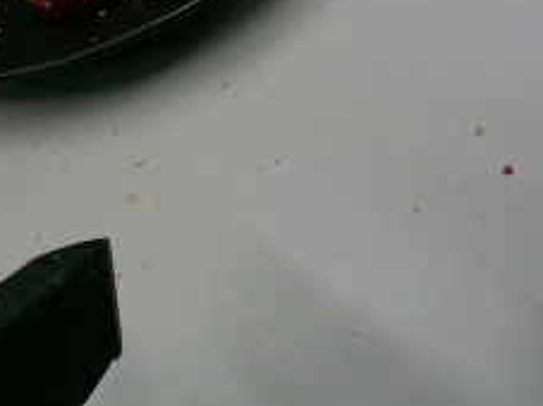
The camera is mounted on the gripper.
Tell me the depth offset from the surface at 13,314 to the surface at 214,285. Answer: 6.7 centimeters
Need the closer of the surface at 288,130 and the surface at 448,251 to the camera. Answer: the surface at 448,251
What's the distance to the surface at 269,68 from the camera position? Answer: 17.9 centimeters
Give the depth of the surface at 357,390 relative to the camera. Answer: 11.0 centimeters
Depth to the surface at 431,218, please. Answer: 13.0 centimeters
